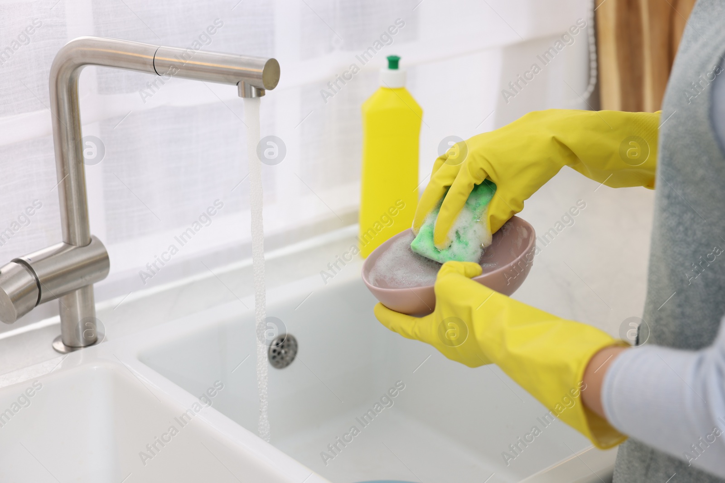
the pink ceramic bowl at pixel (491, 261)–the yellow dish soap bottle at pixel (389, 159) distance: 328 mm
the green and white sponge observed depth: 999 mm
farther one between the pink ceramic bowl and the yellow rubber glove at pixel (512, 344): the pink ceramic bowl
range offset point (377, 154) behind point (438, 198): 296 mm
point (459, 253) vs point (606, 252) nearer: point (459, 253)
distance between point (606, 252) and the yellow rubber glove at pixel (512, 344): 598 mm
